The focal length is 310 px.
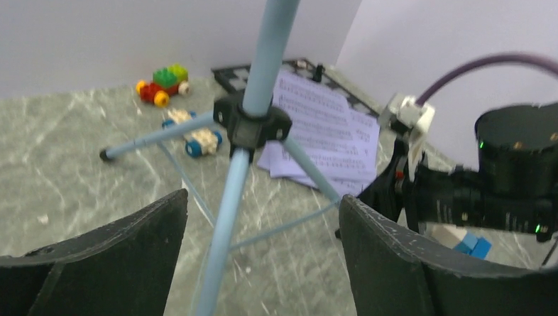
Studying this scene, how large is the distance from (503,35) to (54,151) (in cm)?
85.0

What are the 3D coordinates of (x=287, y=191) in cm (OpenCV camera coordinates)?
(1.3, 5.6, 51.5)

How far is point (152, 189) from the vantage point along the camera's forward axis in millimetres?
443

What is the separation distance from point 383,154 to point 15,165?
2.130 ft

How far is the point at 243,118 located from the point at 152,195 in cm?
27.9

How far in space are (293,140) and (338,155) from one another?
342 millimetres

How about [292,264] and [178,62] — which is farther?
[178,62]

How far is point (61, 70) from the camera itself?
0.52 meters

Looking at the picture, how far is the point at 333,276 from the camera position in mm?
420

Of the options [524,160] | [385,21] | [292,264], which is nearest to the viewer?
[524,160]

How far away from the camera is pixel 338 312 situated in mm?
385

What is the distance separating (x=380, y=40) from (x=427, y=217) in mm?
671

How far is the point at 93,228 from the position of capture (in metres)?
0.38

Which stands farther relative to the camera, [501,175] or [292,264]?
[292,264]

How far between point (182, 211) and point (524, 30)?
2.476ft

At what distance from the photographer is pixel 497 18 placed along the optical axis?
0.63 m

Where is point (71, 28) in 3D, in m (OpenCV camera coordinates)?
(-0.340, -0.212, 0.494)

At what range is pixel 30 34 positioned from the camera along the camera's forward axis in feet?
1.53

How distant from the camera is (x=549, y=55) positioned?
1.920 feet

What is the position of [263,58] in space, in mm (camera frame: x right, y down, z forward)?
(-10, -63, 196)

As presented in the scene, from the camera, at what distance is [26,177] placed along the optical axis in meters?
0.40

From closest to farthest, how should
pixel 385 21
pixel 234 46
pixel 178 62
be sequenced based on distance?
pixel 178 62
pixel 234 46
pixel 385 21

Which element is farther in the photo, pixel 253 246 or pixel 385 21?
pixel 385 21
